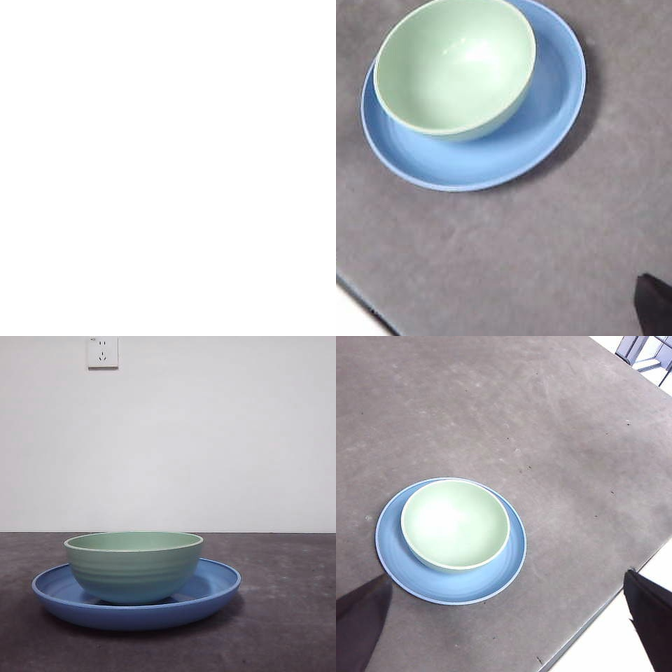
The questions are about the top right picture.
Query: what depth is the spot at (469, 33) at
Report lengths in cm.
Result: 43.4 cm.
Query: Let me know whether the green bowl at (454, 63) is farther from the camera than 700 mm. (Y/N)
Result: N.
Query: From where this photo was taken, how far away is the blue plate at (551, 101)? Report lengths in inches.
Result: Looks like 16.5 in.
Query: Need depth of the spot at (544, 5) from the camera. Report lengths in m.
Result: 0.472 m or so.
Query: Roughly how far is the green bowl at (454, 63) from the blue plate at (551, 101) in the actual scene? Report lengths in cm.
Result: I get 9.7 cm.
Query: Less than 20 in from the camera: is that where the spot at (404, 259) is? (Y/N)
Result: Y.
